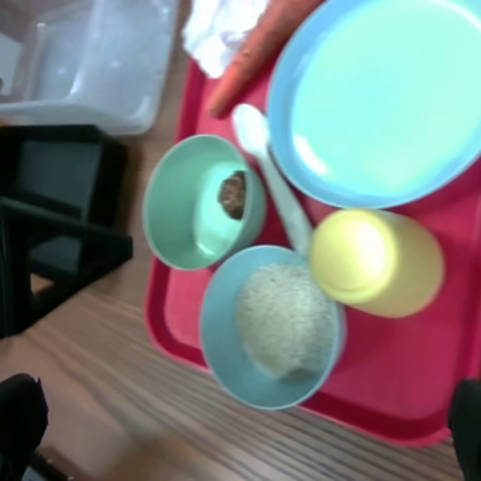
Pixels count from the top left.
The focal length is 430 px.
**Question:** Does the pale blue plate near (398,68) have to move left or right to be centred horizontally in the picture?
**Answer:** left

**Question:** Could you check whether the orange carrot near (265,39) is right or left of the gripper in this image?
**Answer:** right

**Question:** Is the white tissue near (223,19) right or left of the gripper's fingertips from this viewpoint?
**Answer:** left

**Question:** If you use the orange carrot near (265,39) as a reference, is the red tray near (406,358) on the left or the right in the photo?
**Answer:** right

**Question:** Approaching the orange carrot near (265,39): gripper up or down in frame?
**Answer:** up

